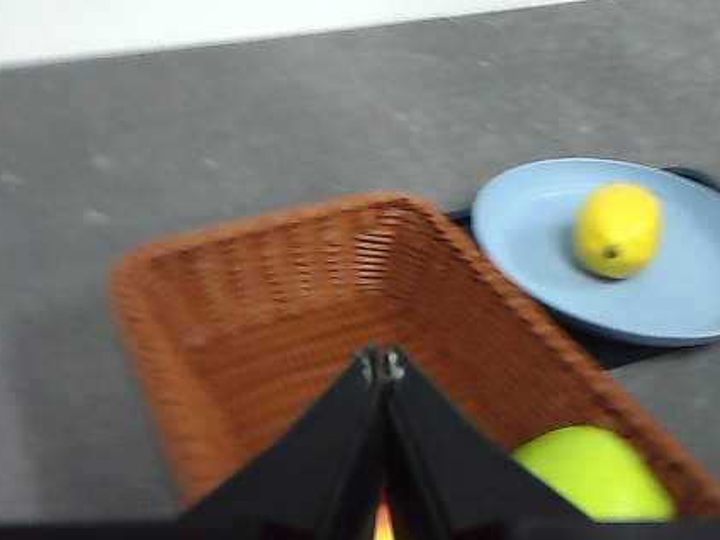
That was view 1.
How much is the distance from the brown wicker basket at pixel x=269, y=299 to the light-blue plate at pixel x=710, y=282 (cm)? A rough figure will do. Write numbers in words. Twenty-nine centimetres.
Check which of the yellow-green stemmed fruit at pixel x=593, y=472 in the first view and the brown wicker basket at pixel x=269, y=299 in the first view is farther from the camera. The brown wicker basket.
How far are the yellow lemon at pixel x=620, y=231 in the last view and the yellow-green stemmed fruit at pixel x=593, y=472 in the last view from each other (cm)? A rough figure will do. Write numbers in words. Twenty-two centimetres.
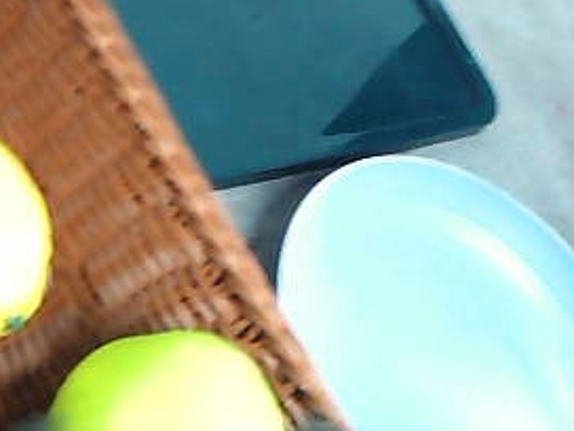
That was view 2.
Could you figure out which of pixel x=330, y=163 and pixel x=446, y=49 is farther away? Pixel x=446, y=49.
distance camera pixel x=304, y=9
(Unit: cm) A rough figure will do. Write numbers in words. Forty-nine centimetres.
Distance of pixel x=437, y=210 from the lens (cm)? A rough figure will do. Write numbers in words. Forty-seven centimetres.
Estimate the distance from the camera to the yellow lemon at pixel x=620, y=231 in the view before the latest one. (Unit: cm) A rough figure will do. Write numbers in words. Forty-eight centimetres.
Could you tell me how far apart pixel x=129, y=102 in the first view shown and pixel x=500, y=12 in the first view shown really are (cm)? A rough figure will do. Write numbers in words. Forty-eight centimetres.
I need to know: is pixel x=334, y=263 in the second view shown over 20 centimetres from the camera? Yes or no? Yes.
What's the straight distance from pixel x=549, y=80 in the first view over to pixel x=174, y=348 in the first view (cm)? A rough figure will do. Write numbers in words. Fifty-two centimetres.
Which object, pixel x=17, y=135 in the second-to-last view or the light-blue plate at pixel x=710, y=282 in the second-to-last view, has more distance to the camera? Pixel x=17, y=135 in the second-to-last view.
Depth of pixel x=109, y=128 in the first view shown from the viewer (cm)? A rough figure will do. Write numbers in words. Sixty-five centimetres.
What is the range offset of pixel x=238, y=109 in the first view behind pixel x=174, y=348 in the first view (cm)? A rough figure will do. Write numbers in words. Twenty-eight centimetres.
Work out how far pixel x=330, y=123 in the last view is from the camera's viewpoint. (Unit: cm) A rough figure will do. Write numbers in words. Forty-six centimetres.
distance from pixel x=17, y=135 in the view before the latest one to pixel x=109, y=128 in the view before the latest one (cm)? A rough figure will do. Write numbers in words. Seven centimetres.
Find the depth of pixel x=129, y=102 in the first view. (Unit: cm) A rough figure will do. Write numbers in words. Sixty-nine centimetres.
